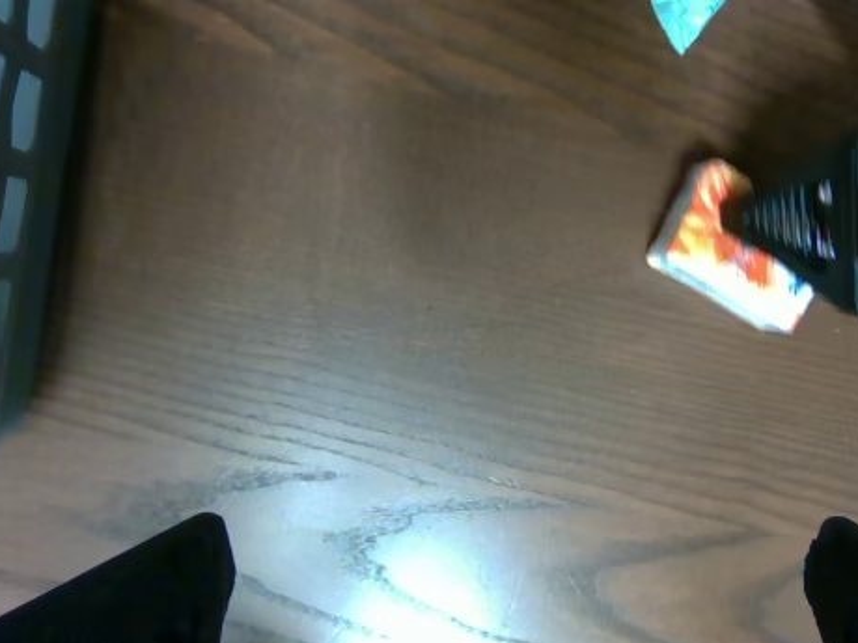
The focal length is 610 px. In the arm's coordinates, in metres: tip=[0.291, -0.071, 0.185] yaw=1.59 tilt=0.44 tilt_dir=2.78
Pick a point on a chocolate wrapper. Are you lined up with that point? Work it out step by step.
Chocolate wrapper: pixel (700, 254)
Going straight down, the gripper lands at: (442, 386)
Error right in the picture ≈ 0.117 m
Error up in the picture ≈ 0.063 m
Picture right, in the arm's axes = (cos(yaw), sin(yaw)) = (cos(1.59), sin(1.59)) = (-0.019, 1.000)
Picture up, in the arm's axes = (-sin(yaw), cos(yaw)) = (-1.000, -0.019)
Move = error right × picture right + error up × picture up = 0.117 × (-0.019, 1.000) + 0.063 × (-1.000, -0.019) = (-0.065, 0.116) m
Target = tip + move = (0.291, -0.071) + (-0.065, 0.116) = (0.226, 0.045) m
Length of the move = √((-0.065)² + 0.116²) = 0.133 m
Lined up (within 0.02 m)? 0.133 ≥ 0.02, so no
